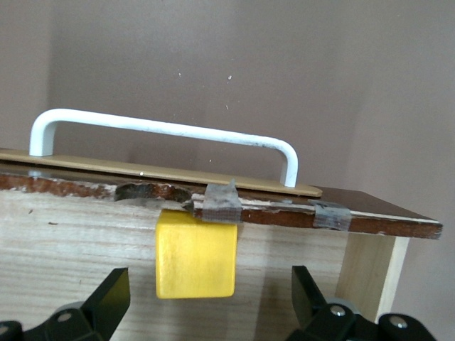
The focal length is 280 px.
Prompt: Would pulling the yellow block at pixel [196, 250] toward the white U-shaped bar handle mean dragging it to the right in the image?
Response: No.

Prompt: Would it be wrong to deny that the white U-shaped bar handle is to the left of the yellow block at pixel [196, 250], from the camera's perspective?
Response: Yes.

